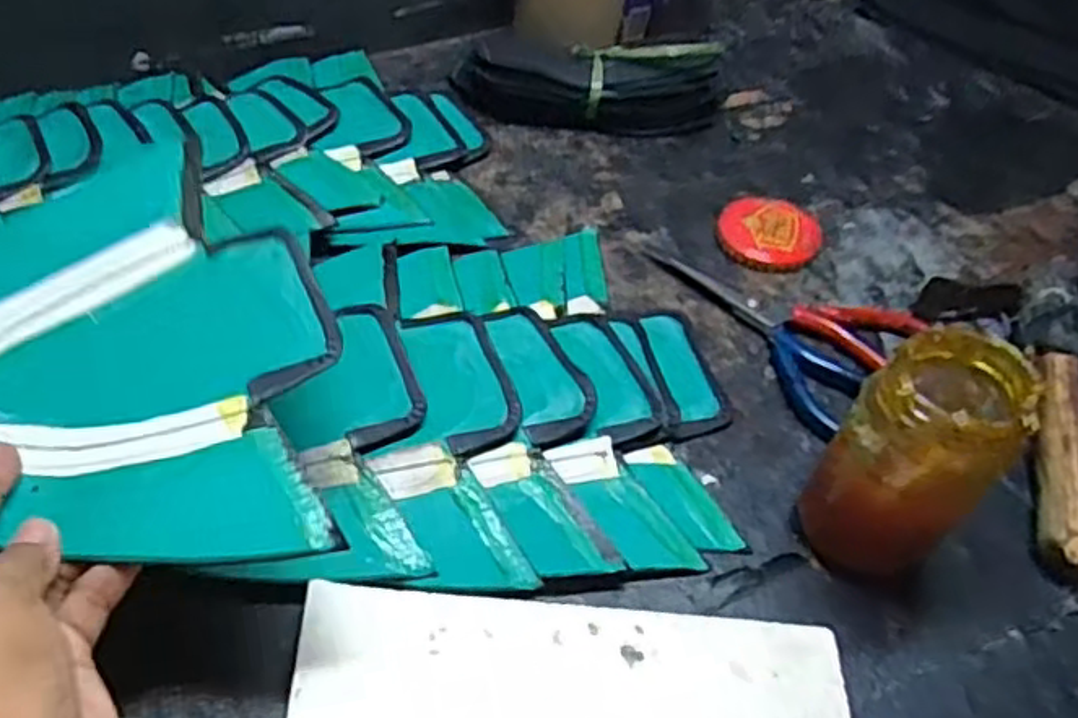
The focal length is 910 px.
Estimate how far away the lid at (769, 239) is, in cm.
54.5
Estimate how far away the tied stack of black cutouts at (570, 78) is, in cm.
60.2
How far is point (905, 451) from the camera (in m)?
0.36
